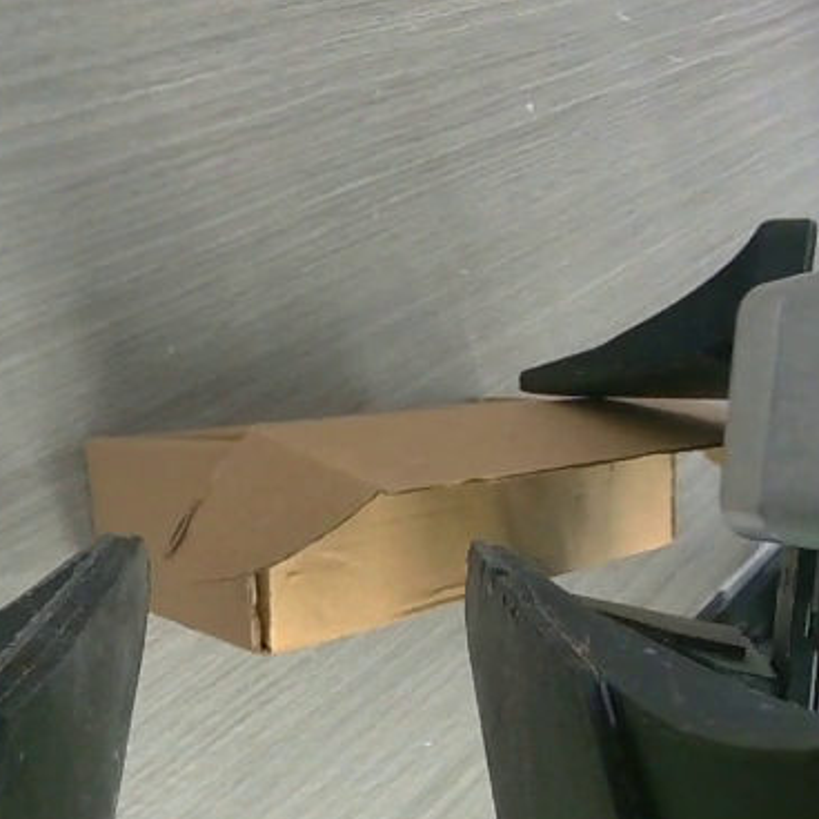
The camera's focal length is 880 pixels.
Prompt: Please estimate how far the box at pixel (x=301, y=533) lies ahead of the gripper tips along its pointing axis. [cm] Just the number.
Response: 2.4

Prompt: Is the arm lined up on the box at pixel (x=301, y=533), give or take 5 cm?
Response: Yes

